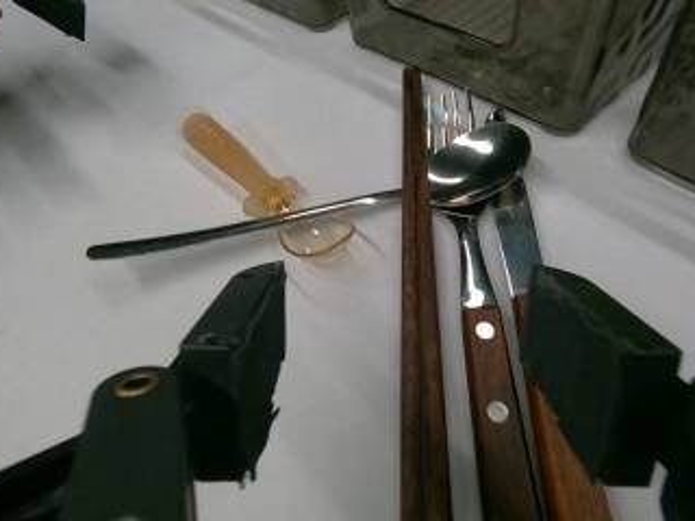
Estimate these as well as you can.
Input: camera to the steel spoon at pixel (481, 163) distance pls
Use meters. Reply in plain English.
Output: 0.187 metres, roughly.
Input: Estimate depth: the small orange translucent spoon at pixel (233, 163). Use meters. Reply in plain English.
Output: Around 0.221 metres.
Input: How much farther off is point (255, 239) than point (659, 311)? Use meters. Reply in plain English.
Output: Just about 0.051 metres.
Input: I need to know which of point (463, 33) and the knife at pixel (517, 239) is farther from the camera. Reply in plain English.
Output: It's point (463, 33).
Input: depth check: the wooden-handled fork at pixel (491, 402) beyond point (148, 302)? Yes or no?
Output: No.
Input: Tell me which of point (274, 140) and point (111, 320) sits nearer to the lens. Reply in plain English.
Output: Looks like point (111, 320).
